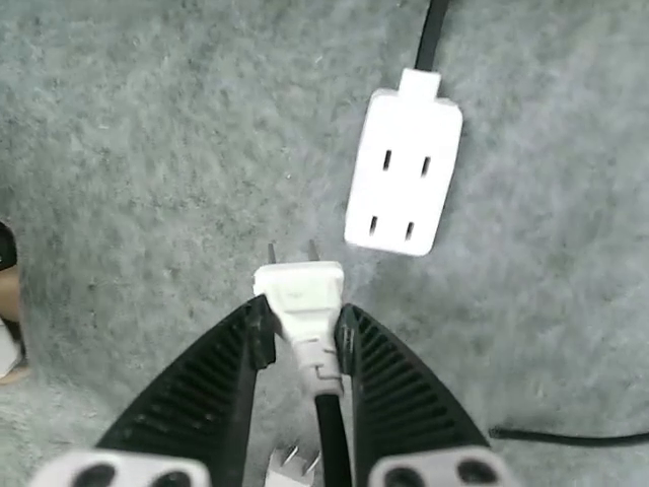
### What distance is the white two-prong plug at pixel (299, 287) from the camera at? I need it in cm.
13 centimetres

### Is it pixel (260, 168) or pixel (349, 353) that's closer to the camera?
pixel (349, 353)

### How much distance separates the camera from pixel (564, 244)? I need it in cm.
17 centimetres

